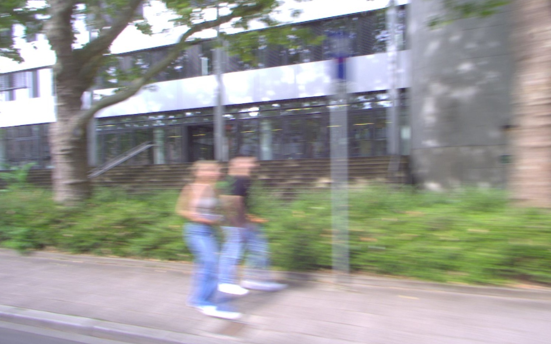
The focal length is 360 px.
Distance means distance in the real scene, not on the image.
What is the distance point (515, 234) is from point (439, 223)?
1.09 meters

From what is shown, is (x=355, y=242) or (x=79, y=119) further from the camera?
(x=79, y=119)

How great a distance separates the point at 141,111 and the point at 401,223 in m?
20.8

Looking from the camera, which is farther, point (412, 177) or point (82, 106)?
point (412, 177)

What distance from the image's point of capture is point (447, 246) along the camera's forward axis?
15.3 ft

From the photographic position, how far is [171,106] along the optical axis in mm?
22077

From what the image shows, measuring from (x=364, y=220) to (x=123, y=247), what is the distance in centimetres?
432

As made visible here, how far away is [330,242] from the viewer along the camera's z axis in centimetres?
513

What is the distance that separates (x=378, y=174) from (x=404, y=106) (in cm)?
644

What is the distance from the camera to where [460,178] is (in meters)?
11.4

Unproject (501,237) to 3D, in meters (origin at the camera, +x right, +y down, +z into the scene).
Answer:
(2.88, 0.80, 4.39)

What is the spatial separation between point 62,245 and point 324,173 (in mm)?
8262

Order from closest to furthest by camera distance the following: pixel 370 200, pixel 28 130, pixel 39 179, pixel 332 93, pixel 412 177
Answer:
pixel 332 93
pixel 370 200
pixel 412 177
pixel 39 179
pixel 28 130

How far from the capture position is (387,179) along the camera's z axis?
1148cm

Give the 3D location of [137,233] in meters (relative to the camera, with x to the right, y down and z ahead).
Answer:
(-2.57, 1.11, 6.96)

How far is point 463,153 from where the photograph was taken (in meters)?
11.3

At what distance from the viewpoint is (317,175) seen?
1278 centimetres

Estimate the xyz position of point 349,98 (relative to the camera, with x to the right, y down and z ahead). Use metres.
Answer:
(1.01, -0.96, 4.87)

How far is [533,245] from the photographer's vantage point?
13.1 ft

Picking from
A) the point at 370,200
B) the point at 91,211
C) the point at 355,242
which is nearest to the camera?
the point at 355,242

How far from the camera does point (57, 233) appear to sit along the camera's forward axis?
23.2 ft

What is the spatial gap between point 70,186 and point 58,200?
0.35 metres

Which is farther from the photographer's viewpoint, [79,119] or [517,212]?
[79,119]
